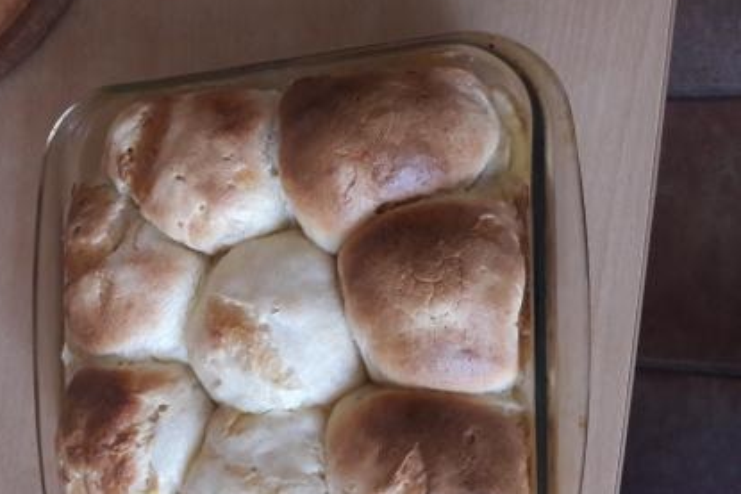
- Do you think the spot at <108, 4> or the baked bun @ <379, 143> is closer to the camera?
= baked bun @ <379, 143>
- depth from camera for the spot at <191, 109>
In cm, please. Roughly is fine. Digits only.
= 65
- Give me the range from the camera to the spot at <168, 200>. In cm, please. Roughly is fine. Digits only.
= 64
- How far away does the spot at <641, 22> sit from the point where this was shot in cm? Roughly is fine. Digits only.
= 68
